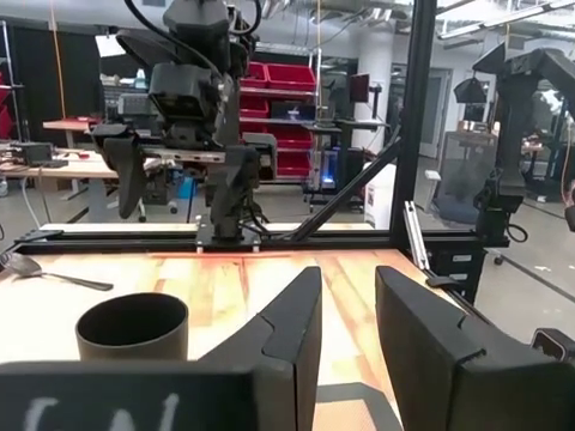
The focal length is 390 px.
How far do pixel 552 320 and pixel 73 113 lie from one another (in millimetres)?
4962

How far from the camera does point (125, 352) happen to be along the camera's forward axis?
10.27 inches

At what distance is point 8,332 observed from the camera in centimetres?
49.8

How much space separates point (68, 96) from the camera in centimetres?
446.7

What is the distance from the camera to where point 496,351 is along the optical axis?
0.058 m

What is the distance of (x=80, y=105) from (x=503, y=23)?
16.385 ft

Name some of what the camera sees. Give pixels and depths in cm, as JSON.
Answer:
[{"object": "cup", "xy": [129, 329], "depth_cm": 32.5}]

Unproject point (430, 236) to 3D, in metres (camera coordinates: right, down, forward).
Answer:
(0.326, 0.048, 0.861)

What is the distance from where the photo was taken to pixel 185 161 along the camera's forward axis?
412mm

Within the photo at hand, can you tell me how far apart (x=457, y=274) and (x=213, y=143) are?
0.705m

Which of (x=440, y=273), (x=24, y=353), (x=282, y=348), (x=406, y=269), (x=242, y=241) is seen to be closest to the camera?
(x=282, y=348)

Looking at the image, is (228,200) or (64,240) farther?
(64,240)

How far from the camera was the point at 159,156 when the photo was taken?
0.408 meters

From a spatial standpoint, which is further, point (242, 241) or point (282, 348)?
point (242, 241)

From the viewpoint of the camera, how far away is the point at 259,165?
0.403 meters

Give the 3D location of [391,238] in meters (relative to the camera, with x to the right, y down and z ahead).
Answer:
(0.226, 0.051, 0.832)

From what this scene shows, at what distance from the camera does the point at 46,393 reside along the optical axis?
3.8 centimetres

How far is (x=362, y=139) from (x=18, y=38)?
374.6 cm
